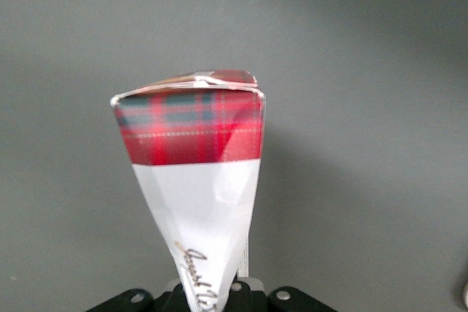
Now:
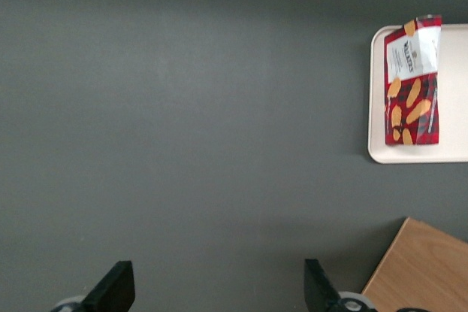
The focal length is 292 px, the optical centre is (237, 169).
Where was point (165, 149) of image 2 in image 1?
hidden
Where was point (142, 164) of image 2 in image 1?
[126, 209]
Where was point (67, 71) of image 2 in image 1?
[38, 30]
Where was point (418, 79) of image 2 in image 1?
out of view
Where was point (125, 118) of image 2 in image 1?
[116, 135]
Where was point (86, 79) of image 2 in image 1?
[67, 54]
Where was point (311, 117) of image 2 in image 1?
[401, 223]
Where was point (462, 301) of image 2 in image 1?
out of view
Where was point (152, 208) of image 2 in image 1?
[126, 272]
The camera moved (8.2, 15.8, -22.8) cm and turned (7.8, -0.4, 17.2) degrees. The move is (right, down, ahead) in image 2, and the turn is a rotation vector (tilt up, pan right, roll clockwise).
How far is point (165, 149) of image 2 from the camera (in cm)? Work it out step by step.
Match in image 1: hidden, so can't triangulate
Estimated depth ≈ 60.1 cm
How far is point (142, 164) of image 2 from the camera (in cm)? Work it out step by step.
Match in image 1: (126, 209)
Lens distortion: small
Without the rotation = (126, 209) rotated by (-7.8, 0.4, -17.2) degrees = (148, 282)
Shift in y = 282 - 164 = 118 px
Pixels from centre = 282 - 169 = 113 px
Depth = (focal length × move down - pixels from centre × move ahead) / shift = (292 × 15.8 - 113 × (-22.8)) / 118 = (4613.6 - (-2576.4)) / 118 = 7190 / 118 = 60.9 cm
